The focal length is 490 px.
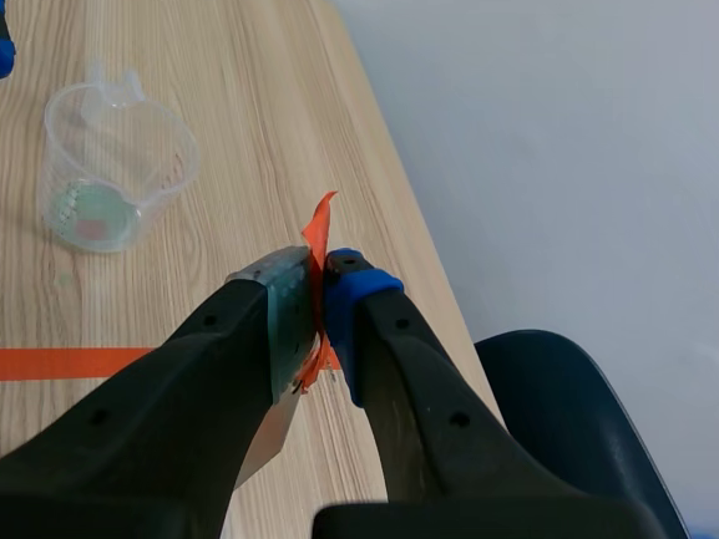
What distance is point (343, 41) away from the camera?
0.778 metres

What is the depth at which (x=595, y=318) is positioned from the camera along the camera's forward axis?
3.668 ft

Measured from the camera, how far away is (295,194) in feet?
1.664

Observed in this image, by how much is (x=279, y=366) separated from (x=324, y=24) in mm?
779

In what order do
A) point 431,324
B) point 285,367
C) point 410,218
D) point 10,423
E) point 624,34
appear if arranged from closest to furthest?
point 285,367, point 10,423, point 431,324, point 410,218, point 624,34

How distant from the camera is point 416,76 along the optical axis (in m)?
0.870

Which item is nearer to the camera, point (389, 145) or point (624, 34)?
point (389, 145)

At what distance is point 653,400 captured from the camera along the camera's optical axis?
48.92 inches

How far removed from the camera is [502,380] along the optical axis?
1.821 feet

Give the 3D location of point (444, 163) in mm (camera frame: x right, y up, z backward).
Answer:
(169, 211, -967)

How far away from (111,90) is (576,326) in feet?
3.599

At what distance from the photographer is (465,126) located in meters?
0.906

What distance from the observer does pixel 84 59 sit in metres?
0.435

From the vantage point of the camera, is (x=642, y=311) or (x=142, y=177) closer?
(x=142, y=177)

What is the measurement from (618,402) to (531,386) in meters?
0.094

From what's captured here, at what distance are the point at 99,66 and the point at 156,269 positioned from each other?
21.9 centimetres

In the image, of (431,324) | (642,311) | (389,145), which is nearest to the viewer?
(431,324)

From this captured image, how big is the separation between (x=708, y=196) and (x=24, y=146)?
1.027 meters

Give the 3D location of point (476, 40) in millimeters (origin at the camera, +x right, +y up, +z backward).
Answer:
(198, 387, -807)

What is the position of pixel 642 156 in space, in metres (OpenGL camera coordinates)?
(0.509, 0.204, -0.857)

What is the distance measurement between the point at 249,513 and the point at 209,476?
0.263 metres

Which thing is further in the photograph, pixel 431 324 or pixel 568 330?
pixel 568 330

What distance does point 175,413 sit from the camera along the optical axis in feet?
0.226
